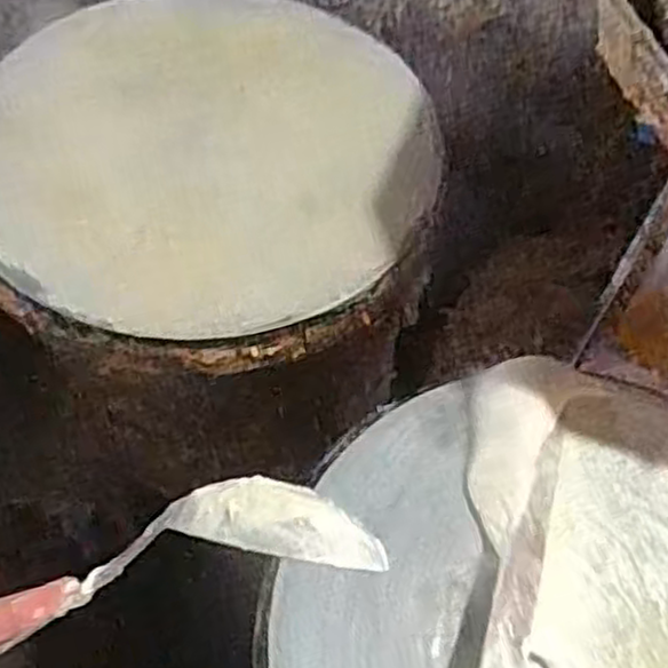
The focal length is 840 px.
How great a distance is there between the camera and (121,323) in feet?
2.052

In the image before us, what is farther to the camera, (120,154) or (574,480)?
(120,154)

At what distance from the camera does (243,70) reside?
775 millimetres

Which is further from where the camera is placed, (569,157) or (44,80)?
(569,157)

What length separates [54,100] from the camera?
2.462 ft

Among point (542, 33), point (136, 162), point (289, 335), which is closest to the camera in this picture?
point (289, 335)

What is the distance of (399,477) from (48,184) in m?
0.372

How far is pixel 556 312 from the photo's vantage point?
2.926ft

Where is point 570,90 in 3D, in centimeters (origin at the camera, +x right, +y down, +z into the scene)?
(25.2, -25.8, 90.6)

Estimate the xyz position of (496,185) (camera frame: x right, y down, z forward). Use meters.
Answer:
(0.196, -0.177, 1.017)

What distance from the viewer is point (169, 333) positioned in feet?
2.044

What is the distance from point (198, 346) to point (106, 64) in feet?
0.991

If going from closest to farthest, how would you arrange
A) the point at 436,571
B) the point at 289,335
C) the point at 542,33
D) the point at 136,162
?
the point at 436,571
the point at 289,335
the point at 136,162
the point at 542,33

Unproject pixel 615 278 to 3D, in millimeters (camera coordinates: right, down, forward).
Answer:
(232, -46, 685)

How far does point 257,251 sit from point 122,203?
119mm

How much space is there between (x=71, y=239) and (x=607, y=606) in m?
0.472

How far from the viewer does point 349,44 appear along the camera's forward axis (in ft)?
2.617

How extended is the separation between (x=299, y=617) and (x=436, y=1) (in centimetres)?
65.6

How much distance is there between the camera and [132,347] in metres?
0.630

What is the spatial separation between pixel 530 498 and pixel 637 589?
3.53 inches

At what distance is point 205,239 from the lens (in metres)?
0.665

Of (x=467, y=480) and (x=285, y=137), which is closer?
(x=467, y=480)

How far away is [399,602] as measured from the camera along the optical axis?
516 millimetres
